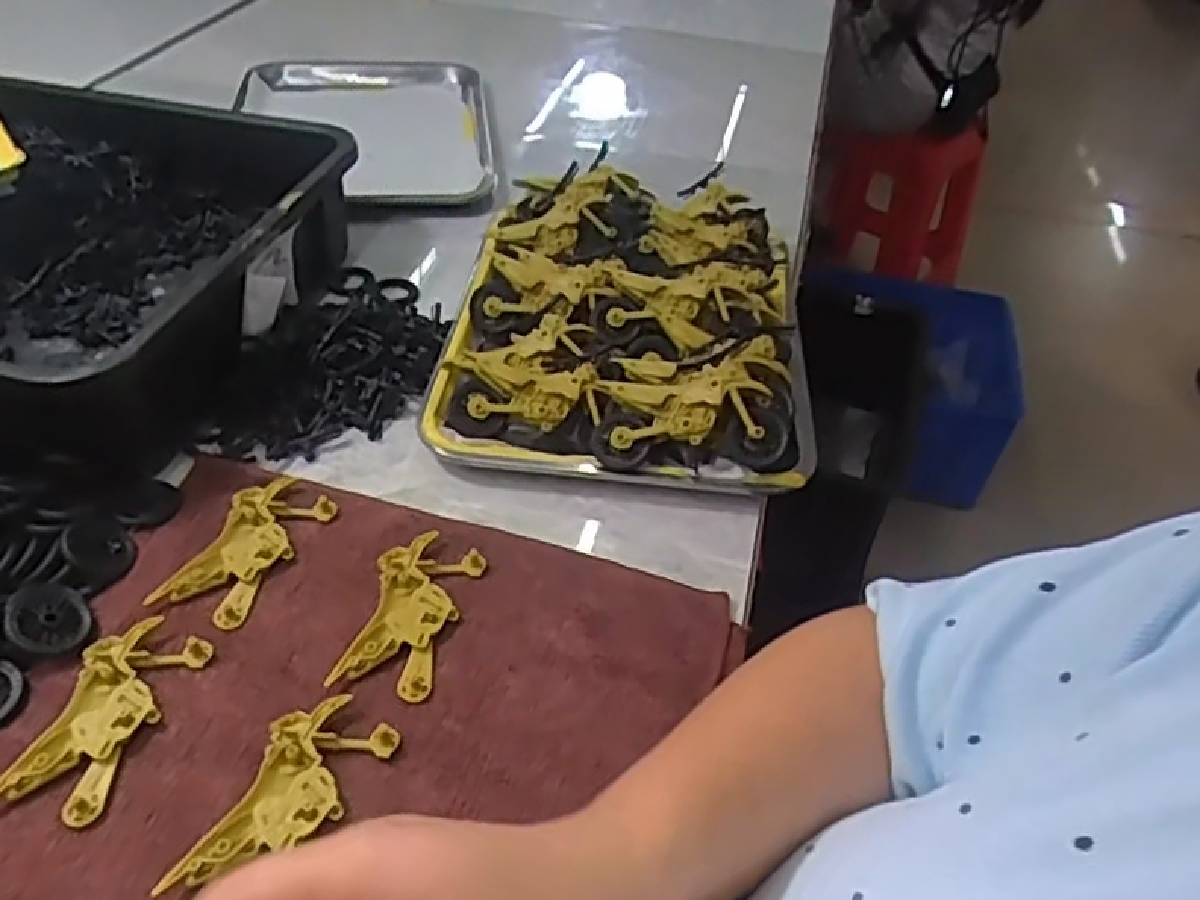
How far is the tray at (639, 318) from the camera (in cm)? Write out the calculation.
Endpoints: (420, 419), (811, 419)
Real size ≈ 29.5 cm
Size in pixels = 811 - 420 = 391 px
Focal length ≈ 900 px
Depth = focal length · real size / size in pixels = 900 · 29.5 / 391 = 67.9 cm
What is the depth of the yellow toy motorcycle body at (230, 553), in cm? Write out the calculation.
Endpoints: (144, 603), (336, 505)
Real size ≈ 12.2 cm
Size in pixels = √((336 - 144)² + (603 - 505)²) = 216 px
Depth = focal length · real size / size in pixels = 900 · 12.2 / 216 = 50.8 cm
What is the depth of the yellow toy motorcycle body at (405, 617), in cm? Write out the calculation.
Endpoints: (473, 549), (404, 701)
Real size ≈ 9.0 cm
Size in pixels = √((473 - 404)² + (701 - 549)²) = 167 px
Depth = focal length · real size / size in pixels = 900 · 9.0 / 167 = 48.5 cm
